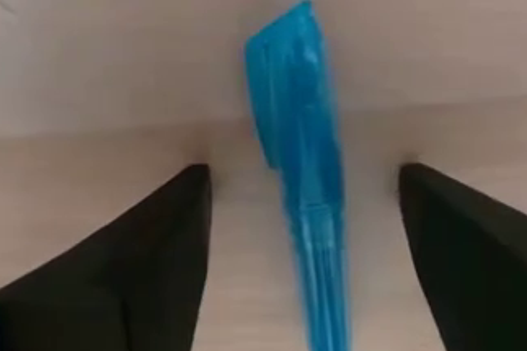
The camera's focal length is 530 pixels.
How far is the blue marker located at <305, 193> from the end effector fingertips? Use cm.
0.8

